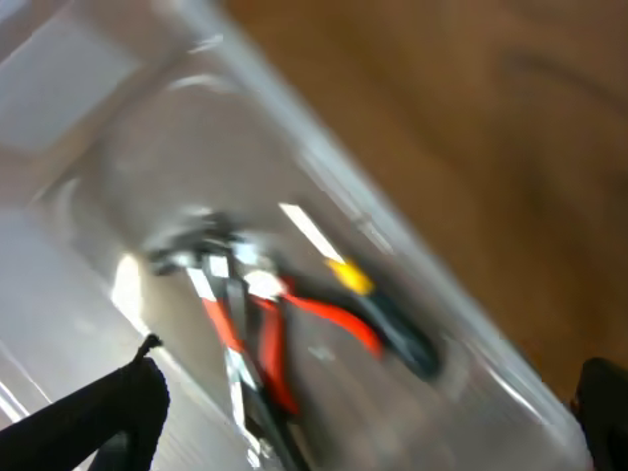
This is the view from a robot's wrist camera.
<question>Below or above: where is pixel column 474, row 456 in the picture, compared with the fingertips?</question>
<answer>below</answer>
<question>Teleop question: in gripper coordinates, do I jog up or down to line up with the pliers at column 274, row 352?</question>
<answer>down</answer>
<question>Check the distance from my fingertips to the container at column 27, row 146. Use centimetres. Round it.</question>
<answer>27 cm</answer>
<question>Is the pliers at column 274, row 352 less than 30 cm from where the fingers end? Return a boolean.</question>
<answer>true</answer>
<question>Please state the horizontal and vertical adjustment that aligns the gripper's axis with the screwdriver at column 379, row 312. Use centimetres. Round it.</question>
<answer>right by 1 cm and down by 9 cm</answer>
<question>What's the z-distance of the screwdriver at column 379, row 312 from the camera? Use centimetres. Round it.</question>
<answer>27 cm</answer>
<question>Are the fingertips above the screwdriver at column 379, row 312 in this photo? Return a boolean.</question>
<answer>false</answer>
